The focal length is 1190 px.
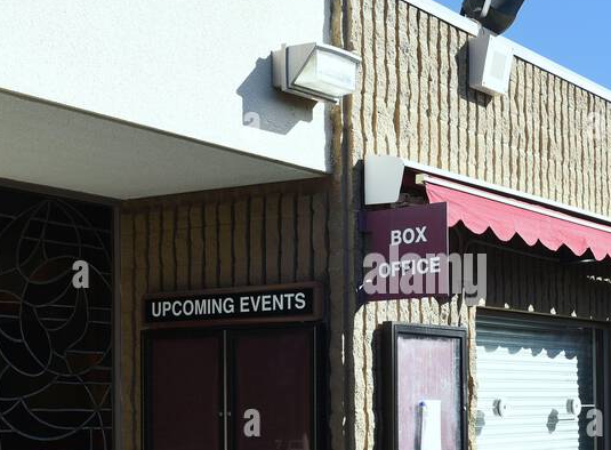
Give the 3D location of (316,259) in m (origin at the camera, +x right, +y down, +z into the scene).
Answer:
(0.07, 0.19, 6.63)

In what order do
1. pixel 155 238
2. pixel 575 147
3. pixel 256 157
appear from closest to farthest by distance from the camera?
1. pixel 256 157
2. pixel 155 238
3. pixel 575 147

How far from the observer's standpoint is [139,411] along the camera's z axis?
728cm

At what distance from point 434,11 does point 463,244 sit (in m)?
1.46

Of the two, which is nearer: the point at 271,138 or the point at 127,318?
the point at 271,138

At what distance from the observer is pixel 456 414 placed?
7.09 metres

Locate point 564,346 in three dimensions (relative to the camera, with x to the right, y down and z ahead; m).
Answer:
(1.93, 0.90, 8.68)

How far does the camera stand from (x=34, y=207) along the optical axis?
7.12 m

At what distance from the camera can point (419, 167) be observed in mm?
6741

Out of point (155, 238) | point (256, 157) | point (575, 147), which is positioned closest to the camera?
point (256, 157)

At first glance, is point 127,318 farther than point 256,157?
Yes

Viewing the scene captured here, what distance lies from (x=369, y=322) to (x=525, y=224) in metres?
1.25

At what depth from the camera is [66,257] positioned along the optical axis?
725cm

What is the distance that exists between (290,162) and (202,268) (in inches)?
44.9

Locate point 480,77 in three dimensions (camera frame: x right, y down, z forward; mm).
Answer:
(1134, -957, 7736)

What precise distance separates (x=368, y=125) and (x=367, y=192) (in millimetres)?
414

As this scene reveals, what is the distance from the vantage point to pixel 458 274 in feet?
24.1

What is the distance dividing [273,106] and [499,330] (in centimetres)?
260

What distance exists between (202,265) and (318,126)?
1.20 metres

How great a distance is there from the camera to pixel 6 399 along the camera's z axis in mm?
6834

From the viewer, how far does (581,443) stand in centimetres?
881

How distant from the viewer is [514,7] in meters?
7.89
